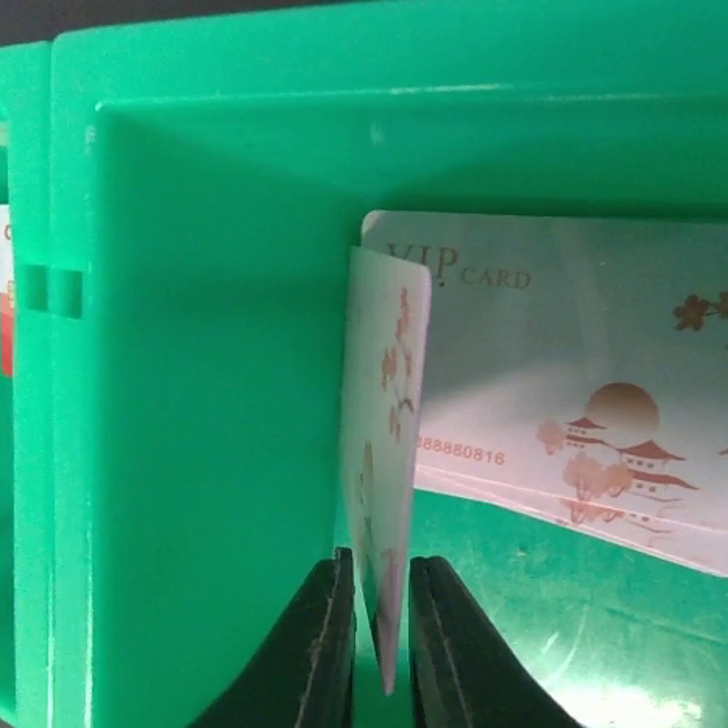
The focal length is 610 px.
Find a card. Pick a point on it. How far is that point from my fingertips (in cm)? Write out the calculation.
Where the fingertips would meet: pixel (380, 588), depth ≈ 9.6 cm
Card: pixel (624, 365), depth ≈ 11.2 cm
Ahead = object depth - fingertip depth = 11.2 - 9.6 = 1.6 cm
Right of the fingertips ≈ 4.5 cm
Down from the fingertips ≈ -3.5 cm
Total distance = √(ahead² + right² + down²) = √(1.6² + 4.5² + (-3.5)²) = 5.9 cm
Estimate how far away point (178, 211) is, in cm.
9.4
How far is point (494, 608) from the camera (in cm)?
14.6
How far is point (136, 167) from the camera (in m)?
0.087
